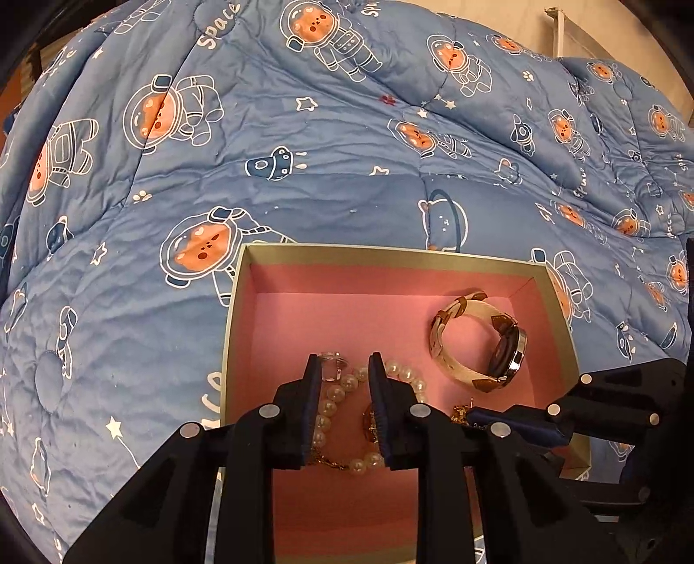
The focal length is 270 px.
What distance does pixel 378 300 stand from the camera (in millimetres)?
169

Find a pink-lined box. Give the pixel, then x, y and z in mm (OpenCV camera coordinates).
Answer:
[243, 304], at (-50, 6, 122)

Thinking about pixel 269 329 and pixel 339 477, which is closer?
pixel 339 477

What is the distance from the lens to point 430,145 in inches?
10.85

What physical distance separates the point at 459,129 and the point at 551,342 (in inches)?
12.08

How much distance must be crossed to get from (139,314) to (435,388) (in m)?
0.195

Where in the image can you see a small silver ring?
(332,362)

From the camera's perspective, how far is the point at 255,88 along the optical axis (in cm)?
20.8

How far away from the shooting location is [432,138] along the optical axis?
0.282 m

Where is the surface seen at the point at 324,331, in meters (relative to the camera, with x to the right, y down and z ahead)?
(-0.013, 0.023, 0.154)

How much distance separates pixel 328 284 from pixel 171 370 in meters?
0.109

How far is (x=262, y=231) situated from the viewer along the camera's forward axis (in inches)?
7.17

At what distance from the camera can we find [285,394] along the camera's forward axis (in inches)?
3.57

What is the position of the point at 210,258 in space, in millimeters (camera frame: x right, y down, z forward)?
(-94, -24, 167)

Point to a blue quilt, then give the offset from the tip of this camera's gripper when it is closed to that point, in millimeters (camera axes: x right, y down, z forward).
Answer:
(304,174), offset (-38, -142, 93)

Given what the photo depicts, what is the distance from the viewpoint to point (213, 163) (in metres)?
0.214

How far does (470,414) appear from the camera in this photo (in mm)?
116

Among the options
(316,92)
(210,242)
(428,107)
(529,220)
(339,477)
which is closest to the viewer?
(339,477)

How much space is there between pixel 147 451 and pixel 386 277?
17.7 centimetres

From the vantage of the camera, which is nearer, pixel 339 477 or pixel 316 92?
pixel 339 477
